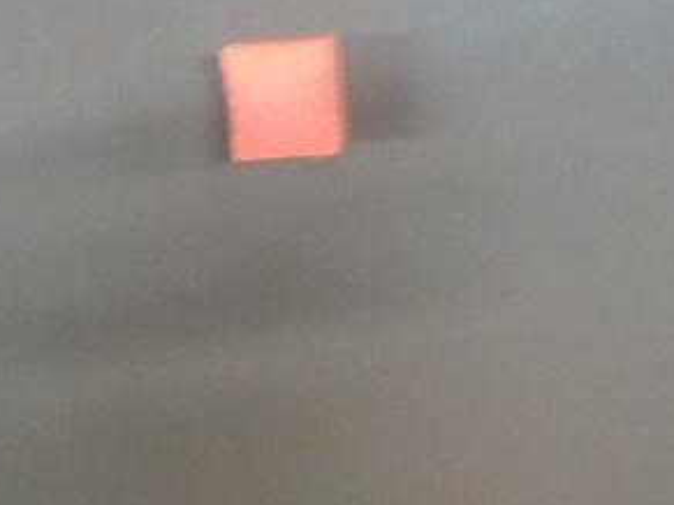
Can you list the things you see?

An orange block, a plain grey surface

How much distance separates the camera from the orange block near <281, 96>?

50.0 cm.

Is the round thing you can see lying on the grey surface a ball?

No, the thing on the grey surface is square-looking, not round.

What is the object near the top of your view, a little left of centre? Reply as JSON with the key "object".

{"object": "block"}

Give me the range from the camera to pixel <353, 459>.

61.5 cm.

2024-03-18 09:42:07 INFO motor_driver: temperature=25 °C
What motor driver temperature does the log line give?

25 °C

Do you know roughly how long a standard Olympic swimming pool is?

50 metres

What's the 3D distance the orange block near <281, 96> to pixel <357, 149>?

7.5 cm.

